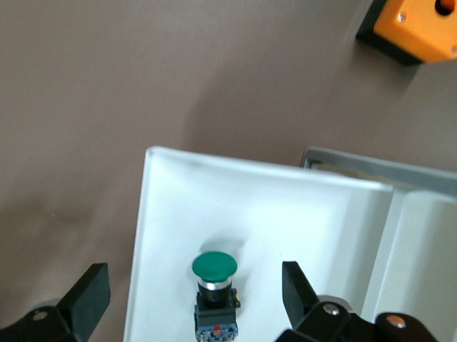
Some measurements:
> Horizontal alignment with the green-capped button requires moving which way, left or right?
Right!
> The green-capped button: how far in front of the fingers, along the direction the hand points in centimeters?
Around 9.1 cm forward.
